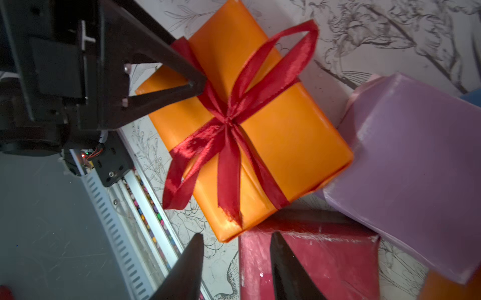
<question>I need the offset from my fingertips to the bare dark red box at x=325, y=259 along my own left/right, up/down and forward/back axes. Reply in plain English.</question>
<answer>You'd move 8.7cm right, 7.8cm down and 4.0cm forward.</answer>
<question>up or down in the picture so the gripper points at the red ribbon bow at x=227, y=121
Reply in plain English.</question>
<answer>The gripper should go up.</answer>
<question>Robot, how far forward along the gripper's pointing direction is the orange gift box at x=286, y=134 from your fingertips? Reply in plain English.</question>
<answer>Looks like 7.2cm.</answer>
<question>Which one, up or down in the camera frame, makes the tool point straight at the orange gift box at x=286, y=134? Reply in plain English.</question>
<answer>Shift up.</answer>
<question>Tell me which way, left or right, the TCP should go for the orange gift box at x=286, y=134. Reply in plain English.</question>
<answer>For the orange gift box at x=286, y=134, it's right.</answer>
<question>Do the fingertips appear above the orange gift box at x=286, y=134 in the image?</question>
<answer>No.</answer>
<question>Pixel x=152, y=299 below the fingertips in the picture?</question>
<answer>Yes.</answer>
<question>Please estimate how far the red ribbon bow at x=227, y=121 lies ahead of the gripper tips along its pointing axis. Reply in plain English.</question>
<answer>8.2cm.</answer>
